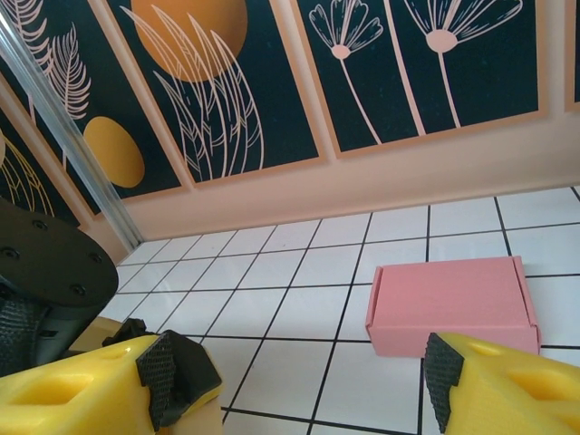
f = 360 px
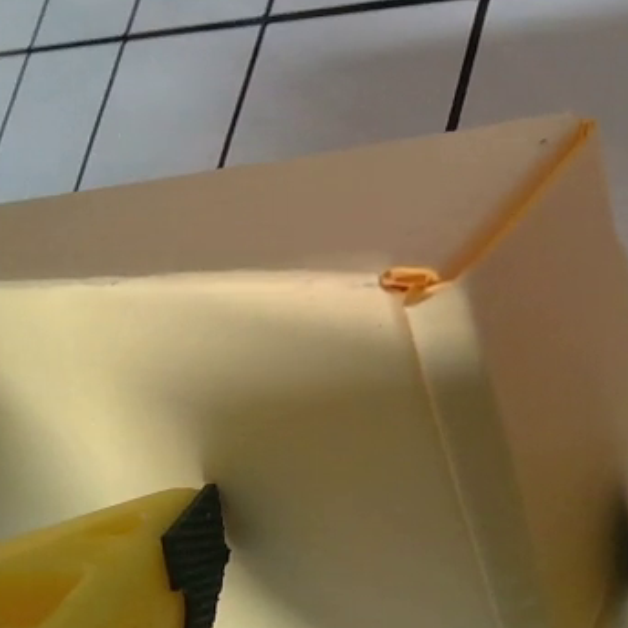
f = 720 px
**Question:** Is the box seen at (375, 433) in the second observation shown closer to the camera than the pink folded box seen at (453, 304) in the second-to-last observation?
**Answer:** Yep.

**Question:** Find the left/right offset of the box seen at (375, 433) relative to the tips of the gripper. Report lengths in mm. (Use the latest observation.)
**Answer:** left by 5

